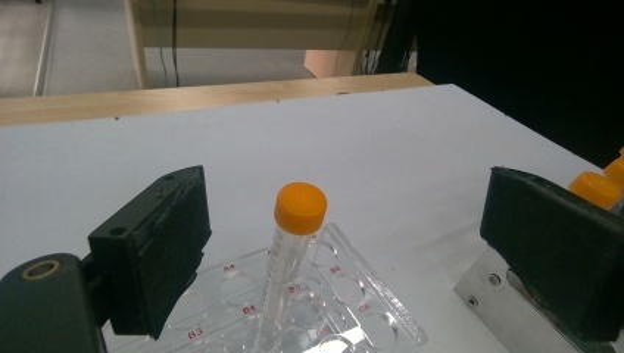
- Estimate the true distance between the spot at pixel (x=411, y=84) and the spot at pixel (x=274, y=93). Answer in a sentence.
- The spot at pixel (x=274, y=93) lies at a distance from the spot at pixel (x=411, y=84) of about 30.6cm.
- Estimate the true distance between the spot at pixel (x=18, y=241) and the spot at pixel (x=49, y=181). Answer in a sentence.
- The spot at pixel (x=49, y=181) lies at a distance from the spot at pixel (x=18, y=241) of about 6.4cm.
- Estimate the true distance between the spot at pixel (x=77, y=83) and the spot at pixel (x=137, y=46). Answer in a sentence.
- The spot at pixel (x=137, y=46) lies at a distance from the spot at pixel (x=77, y=83) of about 62.9cm.
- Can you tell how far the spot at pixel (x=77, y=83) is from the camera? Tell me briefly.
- The depth of the spot at pixel (x=77, y=83) is 172.2cm.
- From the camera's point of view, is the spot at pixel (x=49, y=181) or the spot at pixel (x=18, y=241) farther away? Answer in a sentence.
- As for the spot at pixel (x=18, y=241) and the spot at pixel (x=49, y=181), the farther away is the spot at pixel (x=49, y=181).
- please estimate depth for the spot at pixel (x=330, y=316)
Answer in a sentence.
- Measured from the camera, the spot at pixel (x=330, y=316) is 14.9cm away.
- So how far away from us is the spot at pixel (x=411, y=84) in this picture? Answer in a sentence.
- The z-distance from the camera to the spot at pixel (x=411, y=84) is 65.6cm.
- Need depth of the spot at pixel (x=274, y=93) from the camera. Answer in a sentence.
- Measured from the camera, the spot at pixel (x=274, y=93) is 51.2cm away.
